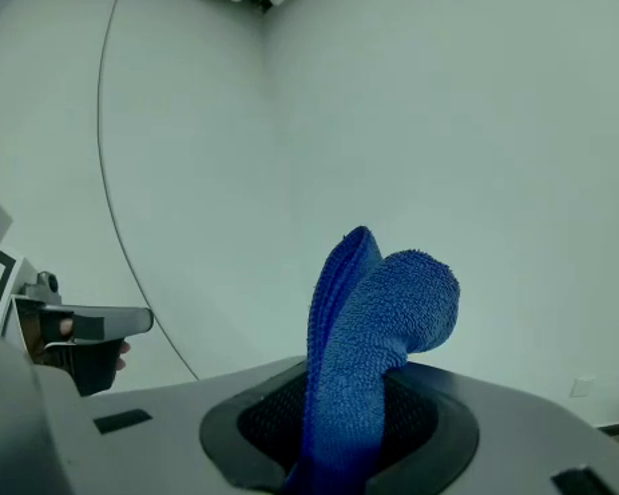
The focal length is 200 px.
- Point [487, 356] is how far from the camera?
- 52.1 cm
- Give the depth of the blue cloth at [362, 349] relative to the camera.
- 7.3 cm
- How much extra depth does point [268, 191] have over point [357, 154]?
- 22.3 cm
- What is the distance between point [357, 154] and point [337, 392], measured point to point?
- 86.1 cm
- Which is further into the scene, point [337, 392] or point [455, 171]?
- point [455, 171]
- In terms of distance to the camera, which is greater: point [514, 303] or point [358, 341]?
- point [514, 303]
